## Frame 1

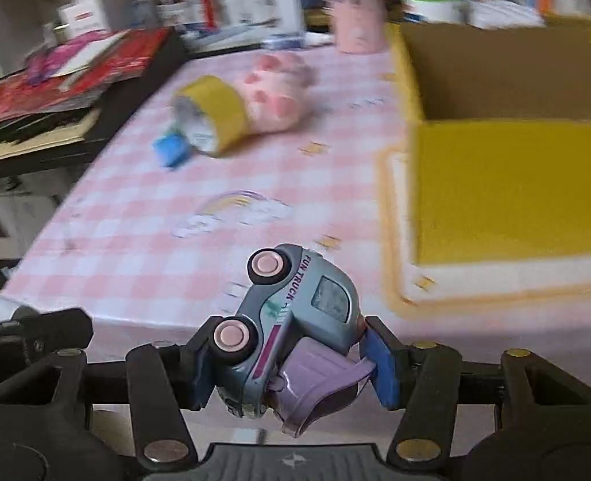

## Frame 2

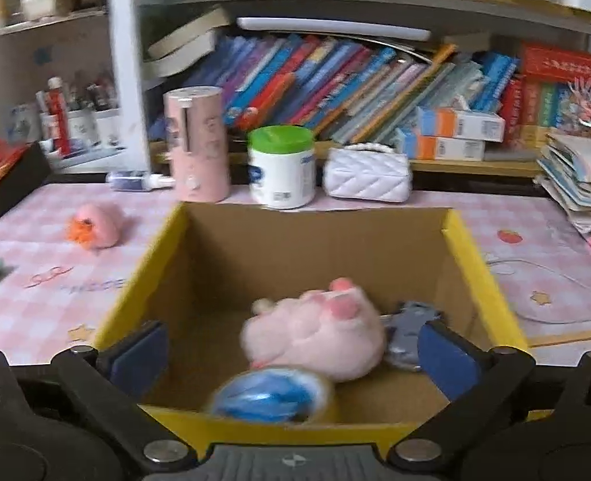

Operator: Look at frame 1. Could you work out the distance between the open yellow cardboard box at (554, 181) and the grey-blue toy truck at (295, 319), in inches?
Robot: Around 8.6 in
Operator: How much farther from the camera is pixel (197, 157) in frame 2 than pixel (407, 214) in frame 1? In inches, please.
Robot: 9.2 in
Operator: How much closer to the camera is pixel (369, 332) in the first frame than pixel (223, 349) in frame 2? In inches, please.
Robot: 9.8 in
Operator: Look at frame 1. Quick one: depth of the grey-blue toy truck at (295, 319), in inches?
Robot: Around 4.7 in
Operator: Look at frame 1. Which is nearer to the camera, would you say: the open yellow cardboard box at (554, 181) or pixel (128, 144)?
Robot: The open yellow cardboard box at (554, 181)
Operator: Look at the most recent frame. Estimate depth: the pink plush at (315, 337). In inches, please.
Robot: Around 11.8 in
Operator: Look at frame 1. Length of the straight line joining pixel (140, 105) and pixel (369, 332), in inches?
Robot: Around 24.7 in
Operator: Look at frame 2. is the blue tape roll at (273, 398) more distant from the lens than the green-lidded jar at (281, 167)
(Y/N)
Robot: N
